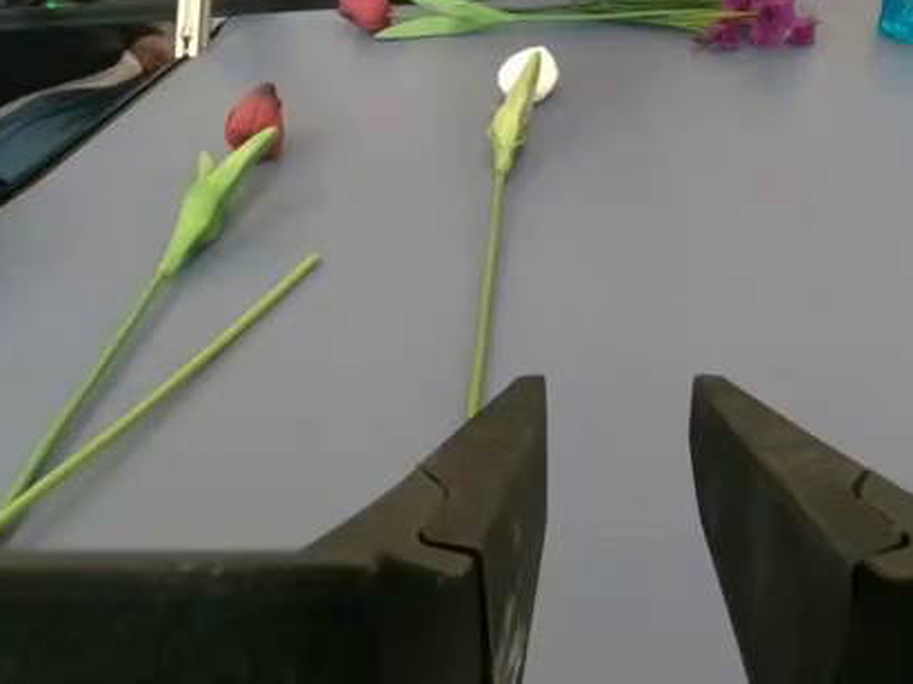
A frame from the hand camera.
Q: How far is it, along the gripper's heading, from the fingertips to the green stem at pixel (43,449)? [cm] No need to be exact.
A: 12
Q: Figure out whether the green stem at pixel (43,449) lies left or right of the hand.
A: left
